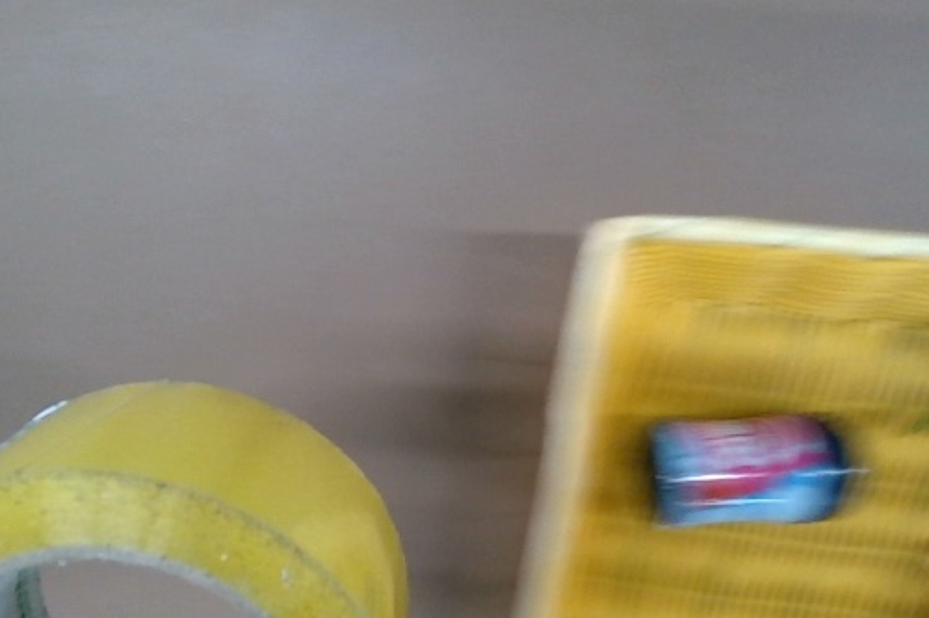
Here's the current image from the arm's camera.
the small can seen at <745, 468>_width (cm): 4.4
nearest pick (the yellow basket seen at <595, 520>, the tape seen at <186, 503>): tape
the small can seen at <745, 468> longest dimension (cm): 7.9
